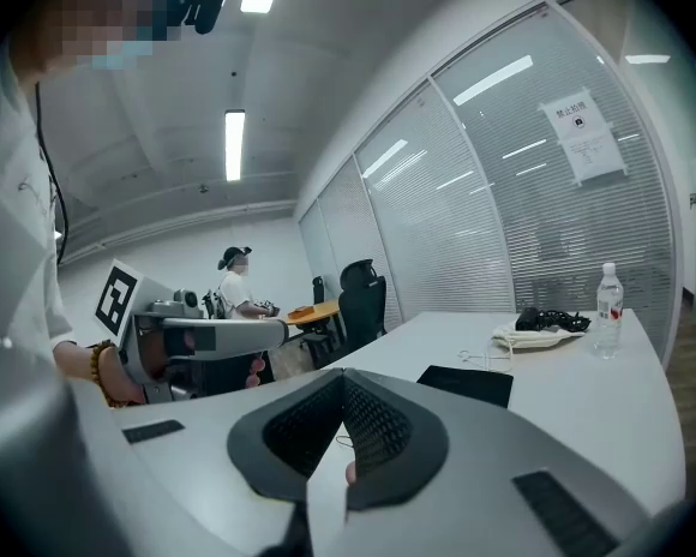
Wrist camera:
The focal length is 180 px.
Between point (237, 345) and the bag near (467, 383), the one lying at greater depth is the bag near (467, 383).
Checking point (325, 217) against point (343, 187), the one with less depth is point (343, 187).
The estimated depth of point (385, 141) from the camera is 1.45 m.
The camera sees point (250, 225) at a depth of 3.33 m.
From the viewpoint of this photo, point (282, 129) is 2.31 m away.
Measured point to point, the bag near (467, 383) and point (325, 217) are 2.69 m apart.
